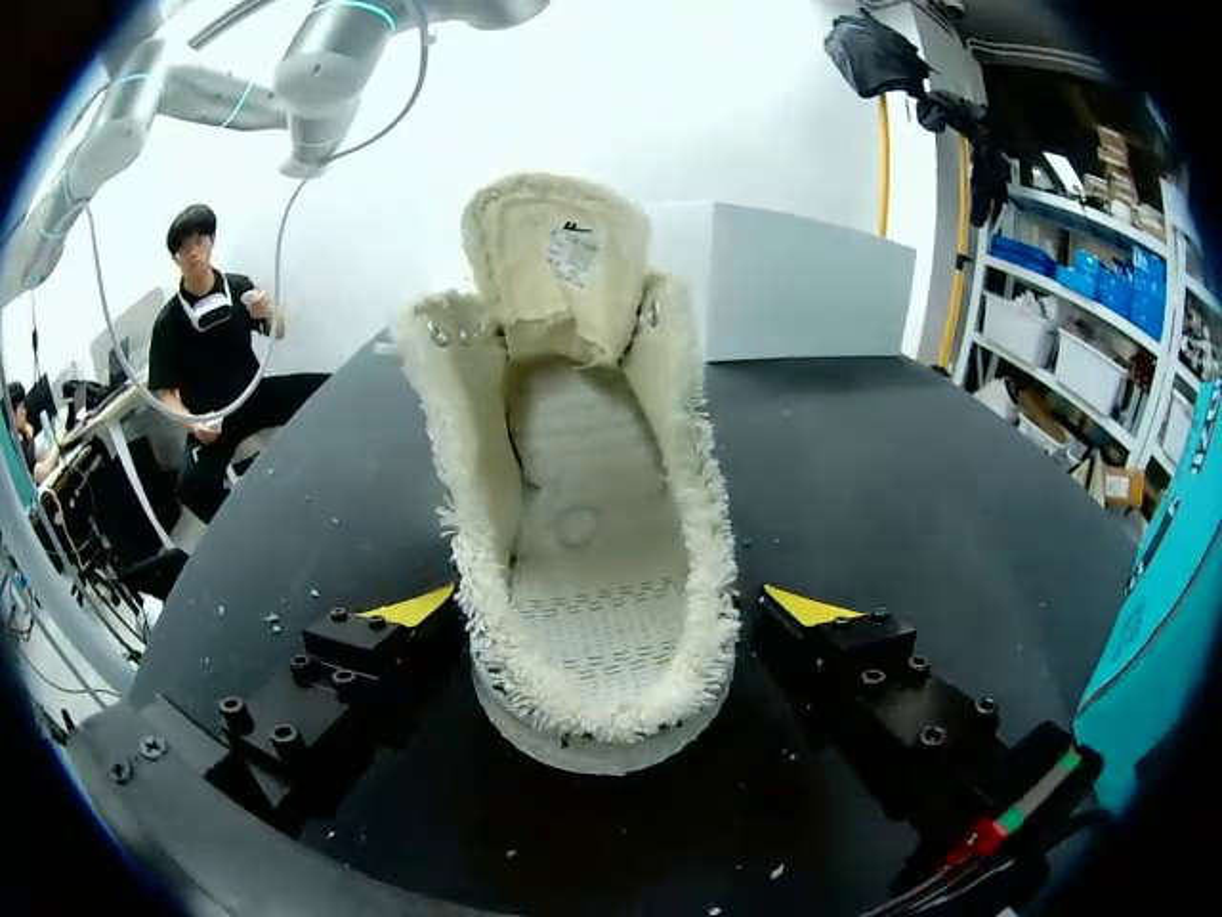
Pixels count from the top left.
Where the label @ 575,239 currently is, that's where the cream fleece-lined shoe @ 554,377 should go; what's the move in the camera's left/right, up/down and forward/back directions? Use cm. -> 1.3 cm to the right, 5.6 cm up and 3.8 cm back
Would a 4 cm gap between the fingers be wide enough for the cream fleece-lined shoe? -> no
